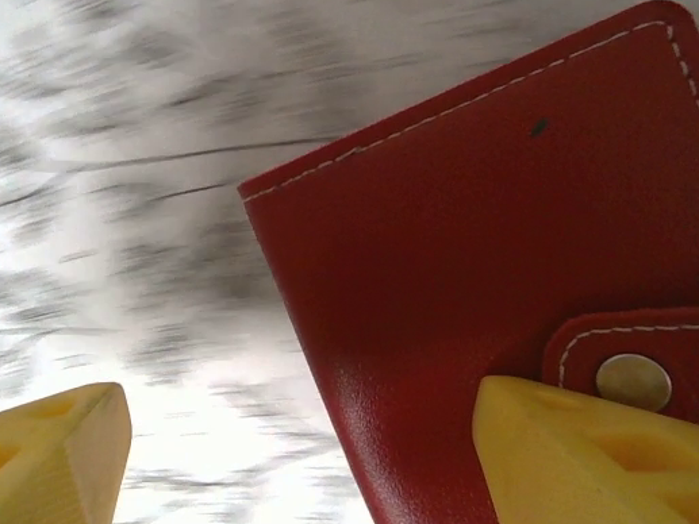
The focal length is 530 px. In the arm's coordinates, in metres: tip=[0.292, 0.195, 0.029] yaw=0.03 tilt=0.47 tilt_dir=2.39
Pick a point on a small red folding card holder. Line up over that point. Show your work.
Small red folding card holder: at (526, 224)
Going straight down, the gripper lands at: (311, 393)
Gap right in the picture: about 0.035 m
Gap up in the picture: about 0.033 m
Picture right, in the arm's axes = (cos(yaw), sin(yaw)) = (cos(0.03), sin(0.03)) = (1.000, 0.030)
Picture up, in the arm's axes = (-sin(yaw), cos(yaw)) = (-0.030, 1.000)
Move = gap right * picture right + gap up * picture up = 0.035 * (1.000, 0.030) + 0.033 * (-0.030, 1.000) = (0.034, 0.034) m
Goal = tip + move = (0.292, 0.195) + (0.034, 0.034) = (0.326, 0.229) m
Length of the move = sqrt(0.034^2 + 0.034^2) = 0.048 m
Lined up to begin with (within 0.02 m)? 0.048 >= 0.02, so no
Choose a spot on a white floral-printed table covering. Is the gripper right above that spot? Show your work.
White floral-printed table covering: at (145, 41)
Going straight down, the gripper lands at: (311, 393)
Gap right in the picture: about -0.039 m
Gap up in the picture: about 0.068 m
Picture right, in the arm's axes = (cos(yaw), sin(yaw)) = (cos(0.03), sin(0.03)) = (1.000, 0.030)
Picture up, in the arm's axes = (-sin(yaw), cos(yaw)) = (-0.030, 1.000)
Move = gap right * picture right + gap up * picture up = -0.039 * (1.000, 0.030) + 0.068 * (-0.030, 1.000) = (-0.041, 0.067) m
Goal = tip + move = (0.292, 0.195) + (-0.041, 0.067) = (0.251, 0.262) m
Length of the move = sqrt((-0.041)^2 + 0.067^2) = 0.079 m
Lined up (within 0.02 m)? 0.079 >= 0.02, so no
